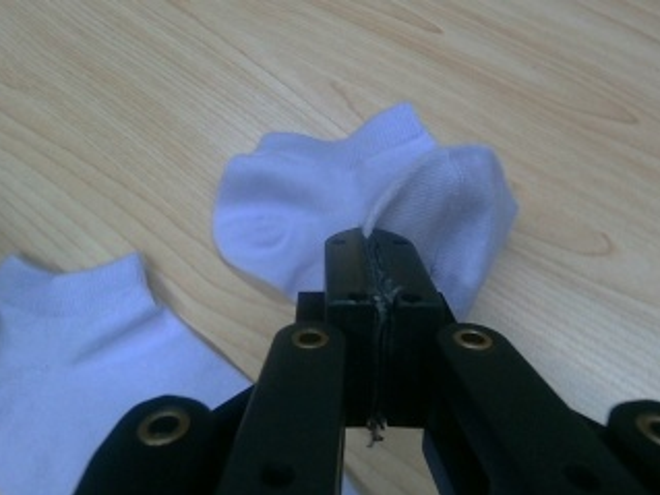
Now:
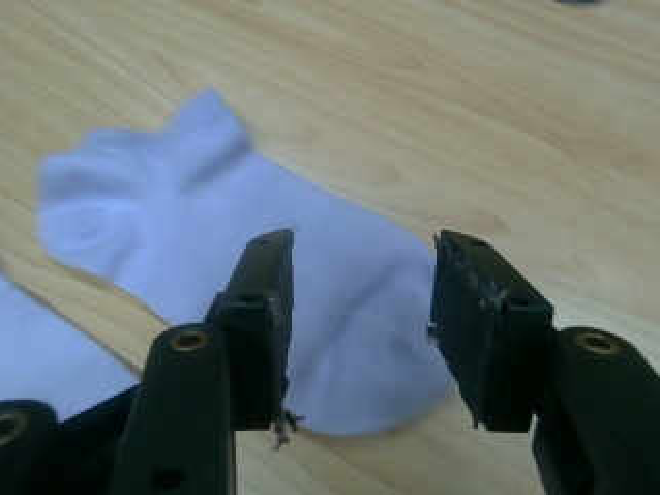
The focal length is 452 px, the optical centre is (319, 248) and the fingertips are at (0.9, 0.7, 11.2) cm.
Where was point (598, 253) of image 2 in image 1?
out of view
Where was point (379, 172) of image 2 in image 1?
[592, 242]
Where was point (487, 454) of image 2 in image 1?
out of view
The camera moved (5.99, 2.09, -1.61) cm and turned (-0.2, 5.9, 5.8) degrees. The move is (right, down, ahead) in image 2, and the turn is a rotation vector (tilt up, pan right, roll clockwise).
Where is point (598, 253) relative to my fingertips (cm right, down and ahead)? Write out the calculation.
In image 1: out of view, so can't triangulate
Depth ≈ 18.6 cm
Right of the camera = (x - centre x) × depth / focal length = (598 - 319) × 18.6 / 452 = 11.5 cm
Down from the camera = (y - centre y) × depth / focal length = (253 - 248) × 18.6 / 452 = 0.2 cm
Offset = (right, down, depth) - fingertips = (11.5, 0.2, 18.6) - (0.9, 0.7, 11.2) = (10.6, -0.5, 7.4) cm
Between the fingers? no
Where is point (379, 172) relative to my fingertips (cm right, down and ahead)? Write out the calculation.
In image 1: (592, 242)
Lens distortion: small
Corrected for the turn = (592, 242) rotated by (0.2, -5.9, -5.8) degrees = (530, 217)
Parallax in x = 530 - 379 = 151 px
Pixels from centre = 530 - 319 = 211 px
Depth = (focal length × move right - pixels from centre × move ahead) / parallax = (452 × 5.99 - 211 × (-1.61)) / 151 = (2707.48 - (-339.71)) / 151 = 3047.19 / 151 = 20.2 cm
Right of the camera = (x - centre x) × depth / focal length = (379 - 319) × 20.2 / 452 = 2.7 cm
Down from the camera = (y - centre y) × depth / focal length = (172 - 248) × 20.2 / 452 = -3.4 cm
Offset = (right, down, depth) - fingertips = (2.7, -3.4, 20.2) - (0.9, 0.7, 11.2) = (1.8, -4.1, 9.0) cm
Between the fingers? no
